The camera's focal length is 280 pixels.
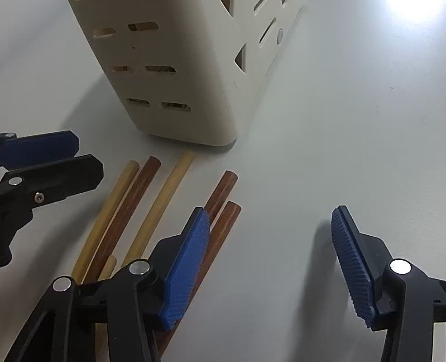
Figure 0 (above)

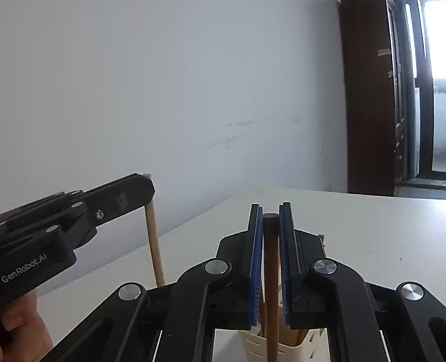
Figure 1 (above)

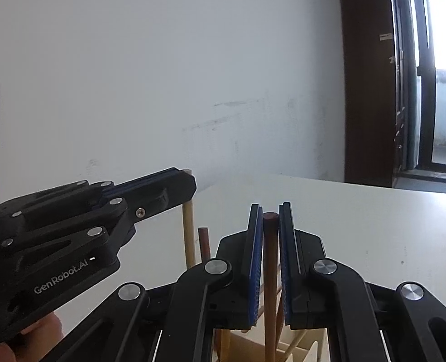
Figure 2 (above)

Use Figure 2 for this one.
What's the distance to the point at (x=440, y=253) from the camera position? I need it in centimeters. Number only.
43.1

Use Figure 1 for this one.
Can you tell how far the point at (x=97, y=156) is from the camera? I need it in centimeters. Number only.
75.8

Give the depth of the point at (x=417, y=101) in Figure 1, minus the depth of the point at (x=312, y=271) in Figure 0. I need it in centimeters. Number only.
226.3

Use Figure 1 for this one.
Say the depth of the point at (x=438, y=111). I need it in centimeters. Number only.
230.9

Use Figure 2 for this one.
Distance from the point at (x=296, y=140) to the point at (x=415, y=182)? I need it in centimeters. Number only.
165.8

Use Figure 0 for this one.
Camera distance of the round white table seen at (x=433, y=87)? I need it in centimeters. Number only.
15.4

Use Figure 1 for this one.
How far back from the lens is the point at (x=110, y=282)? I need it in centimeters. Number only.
64.0

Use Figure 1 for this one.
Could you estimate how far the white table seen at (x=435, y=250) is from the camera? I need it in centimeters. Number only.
51.3

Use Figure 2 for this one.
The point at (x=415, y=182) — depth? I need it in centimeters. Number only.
227.0

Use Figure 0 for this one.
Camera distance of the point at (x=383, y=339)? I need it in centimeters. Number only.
9.5

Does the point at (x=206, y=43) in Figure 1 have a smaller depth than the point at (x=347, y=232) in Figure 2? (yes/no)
no

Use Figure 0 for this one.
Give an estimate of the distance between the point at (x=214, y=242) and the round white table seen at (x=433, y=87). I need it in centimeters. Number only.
18.9

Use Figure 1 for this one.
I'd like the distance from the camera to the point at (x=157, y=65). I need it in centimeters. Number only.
85.4

